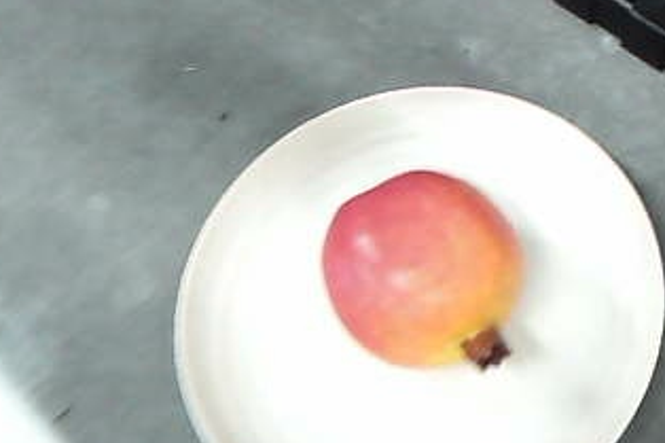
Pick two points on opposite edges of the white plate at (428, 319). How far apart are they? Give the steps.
True size ≈ 20.0 cm
Endpoints: (176, 319), (661, 319)
Apparent size = 661 - 176 = 485 px
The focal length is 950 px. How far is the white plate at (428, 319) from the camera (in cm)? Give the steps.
Distance = focal length · true size / apparent size = 950 · 20.0 / 485 = 39.2 cm
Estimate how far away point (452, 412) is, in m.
0.390
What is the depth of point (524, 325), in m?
0.402
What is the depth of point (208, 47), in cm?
49.2
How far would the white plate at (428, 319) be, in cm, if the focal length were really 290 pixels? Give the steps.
Distance = focal length · true size / apparent size = 290 · 20.0 / 485 = 12.0 cm
